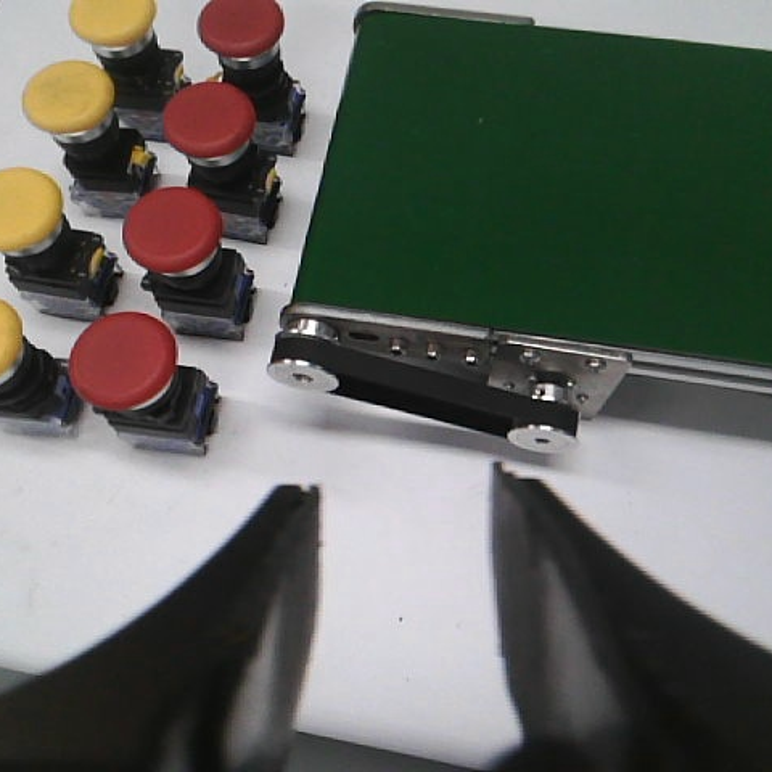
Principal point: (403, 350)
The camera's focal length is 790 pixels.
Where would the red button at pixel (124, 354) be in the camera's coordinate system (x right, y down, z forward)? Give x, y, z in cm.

[-10.1, 0.2, 28.5]

